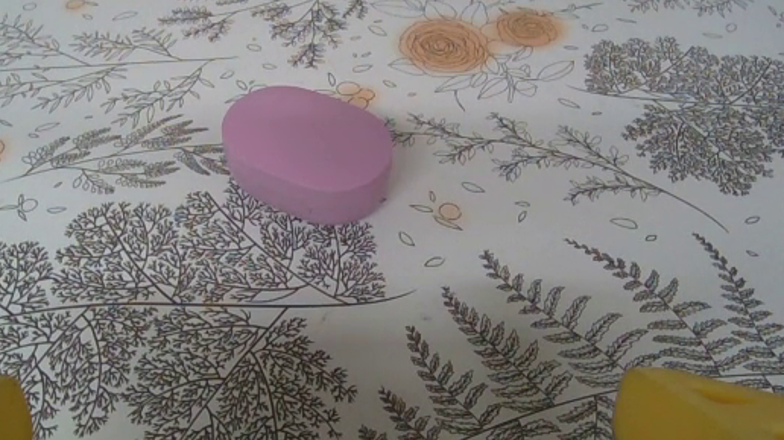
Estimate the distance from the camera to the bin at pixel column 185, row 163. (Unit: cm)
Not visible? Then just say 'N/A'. N/A
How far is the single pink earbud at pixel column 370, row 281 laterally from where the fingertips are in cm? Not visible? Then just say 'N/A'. N/A
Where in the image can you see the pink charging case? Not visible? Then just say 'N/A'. column 307, row 150
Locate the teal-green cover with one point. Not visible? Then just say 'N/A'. N/A
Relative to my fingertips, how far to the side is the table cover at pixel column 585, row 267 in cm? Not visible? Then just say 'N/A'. Right 8.6cm.
